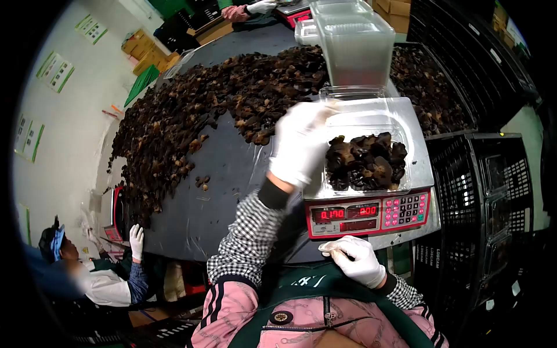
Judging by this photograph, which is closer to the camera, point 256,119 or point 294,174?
point 294,174

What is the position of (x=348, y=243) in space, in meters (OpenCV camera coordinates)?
(0.117, 0.132, 0.292)

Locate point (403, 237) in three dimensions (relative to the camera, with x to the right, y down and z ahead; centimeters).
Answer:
(30.5, 17.0, 35.7)

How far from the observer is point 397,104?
13.36 inches

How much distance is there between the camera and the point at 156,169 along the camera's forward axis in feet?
1.92

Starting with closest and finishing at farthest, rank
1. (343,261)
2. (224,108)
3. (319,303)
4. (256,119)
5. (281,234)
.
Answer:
1. (319,303)
2. (343,261)
3. (281,234)
4. (256,119)
5. (224,108)

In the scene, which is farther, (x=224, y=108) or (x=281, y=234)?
(x=224, y=108)

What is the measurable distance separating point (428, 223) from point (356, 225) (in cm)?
22.7

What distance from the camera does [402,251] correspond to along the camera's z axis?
89.5cm

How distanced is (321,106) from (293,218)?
0.993 ft

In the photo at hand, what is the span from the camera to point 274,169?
10.60 inches

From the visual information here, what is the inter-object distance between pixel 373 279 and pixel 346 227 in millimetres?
139

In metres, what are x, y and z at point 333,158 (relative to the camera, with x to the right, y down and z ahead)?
(0.087, -0.022, 0.305)

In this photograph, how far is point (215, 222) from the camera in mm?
508

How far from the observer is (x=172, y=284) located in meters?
0.74

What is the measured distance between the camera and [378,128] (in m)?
0.33

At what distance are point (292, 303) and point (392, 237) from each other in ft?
0.98

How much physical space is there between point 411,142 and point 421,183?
0.09 m

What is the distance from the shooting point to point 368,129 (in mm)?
339

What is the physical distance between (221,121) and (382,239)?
0.65m

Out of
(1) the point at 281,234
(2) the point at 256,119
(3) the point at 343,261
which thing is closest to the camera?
(3) the point at 343,261

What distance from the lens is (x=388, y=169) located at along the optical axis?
28.1 centimetres
